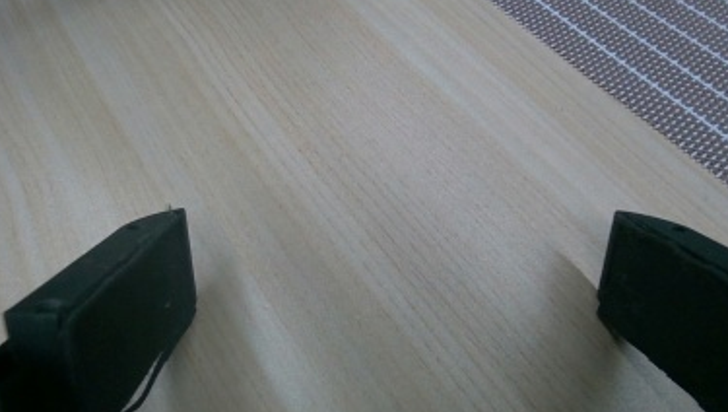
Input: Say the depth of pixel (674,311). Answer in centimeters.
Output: 6.6 cm
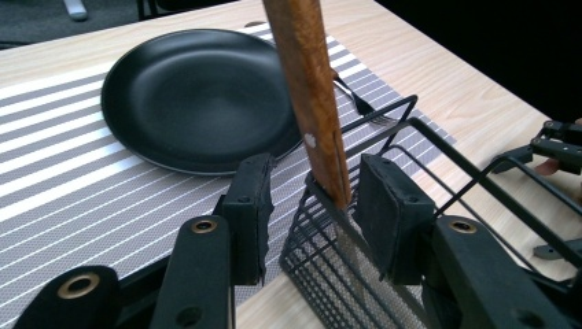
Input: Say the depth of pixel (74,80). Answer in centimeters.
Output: 31.3 cm
